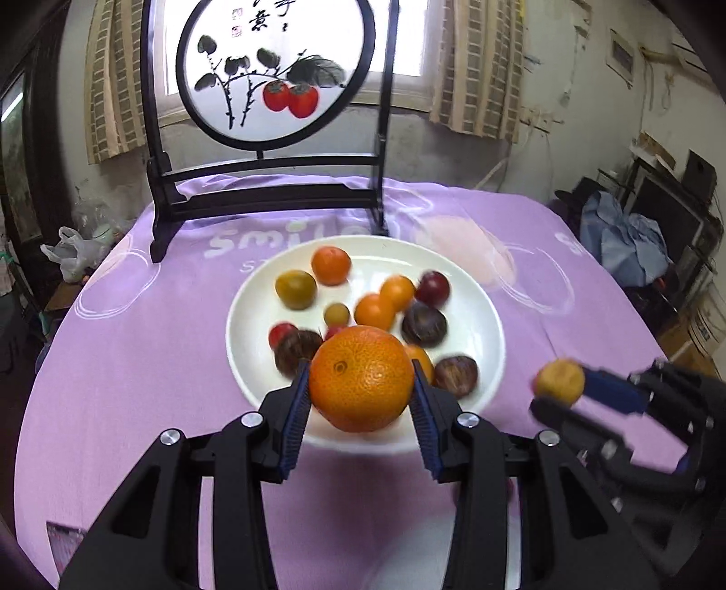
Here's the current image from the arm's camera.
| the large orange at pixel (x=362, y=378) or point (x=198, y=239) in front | The large orange at pixel (x=362, y=378). |
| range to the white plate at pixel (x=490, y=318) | 10.0 inches. |
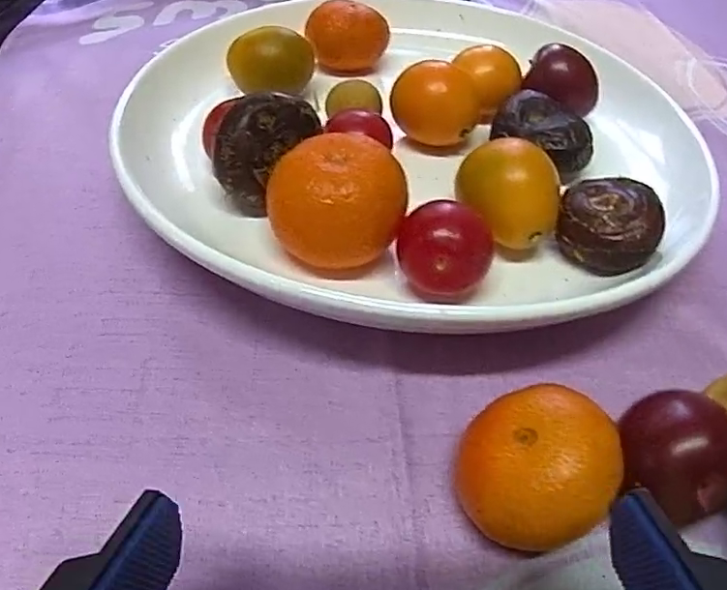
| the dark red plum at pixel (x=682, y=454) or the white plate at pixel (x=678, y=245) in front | The dark red plum. |
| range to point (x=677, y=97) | 12.5 inches. |
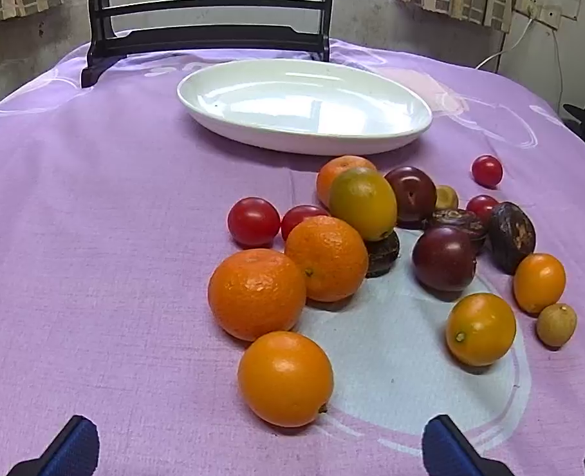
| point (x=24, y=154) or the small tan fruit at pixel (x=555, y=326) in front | The small tan fruit at pixel (x=555, y=326). |
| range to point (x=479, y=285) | 9.3 inches. |
